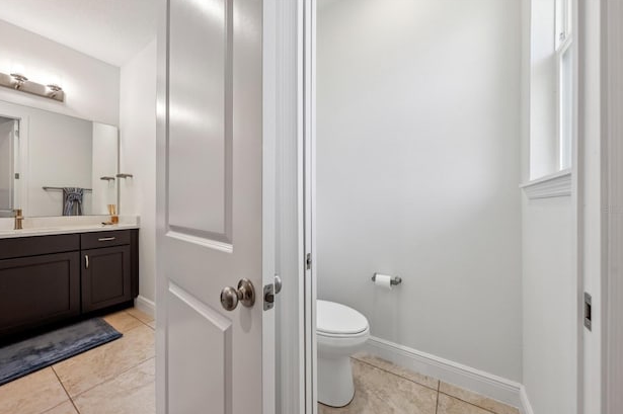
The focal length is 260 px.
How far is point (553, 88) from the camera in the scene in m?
1.13

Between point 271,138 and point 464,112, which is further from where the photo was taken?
point 464,112

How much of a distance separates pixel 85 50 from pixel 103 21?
0.57 metres

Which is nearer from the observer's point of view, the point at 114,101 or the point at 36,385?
the point at 36,385

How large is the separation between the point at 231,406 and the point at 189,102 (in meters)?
0.83

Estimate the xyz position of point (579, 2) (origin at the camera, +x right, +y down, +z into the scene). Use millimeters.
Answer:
(432, -329, 409)

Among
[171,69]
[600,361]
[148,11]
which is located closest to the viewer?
[600,361]

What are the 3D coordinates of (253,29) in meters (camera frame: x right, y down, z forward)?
(-0.12, -0.37, 0.54)

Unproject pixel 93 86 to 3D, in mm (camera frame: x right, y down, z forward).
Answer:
(-2184, -1210, 2644)

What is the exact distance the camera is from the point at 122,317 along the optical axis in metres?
2.38

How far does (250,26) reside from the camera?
547 millimetres

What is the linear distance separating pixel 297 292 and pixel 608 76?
0.73 metres

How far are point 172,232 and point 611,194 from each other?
1.07 m

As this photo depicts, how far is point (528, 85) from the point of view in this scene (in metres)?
1.17

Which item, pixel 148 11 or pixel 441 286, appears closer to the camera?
pixel 441 286

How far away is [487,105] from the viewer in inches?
53.9

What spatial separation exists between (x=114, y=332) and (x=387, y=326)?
6.92 feet

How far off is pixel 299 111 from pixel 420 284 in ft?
4.31

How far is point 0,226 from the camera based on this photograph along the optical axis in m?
2.13

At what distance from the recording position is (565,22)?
109 centimetres

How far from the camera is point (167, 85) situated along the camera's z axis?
0.92m

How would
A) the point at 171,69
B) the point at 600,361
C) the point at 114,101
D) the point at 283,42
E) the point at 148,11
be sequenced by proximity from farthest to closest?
the point at 114,101
the point at 148,11
the point at 171,69
the point at 283,42
the point at 600,361

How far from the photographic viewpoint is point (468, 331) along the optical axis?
55.8 inches
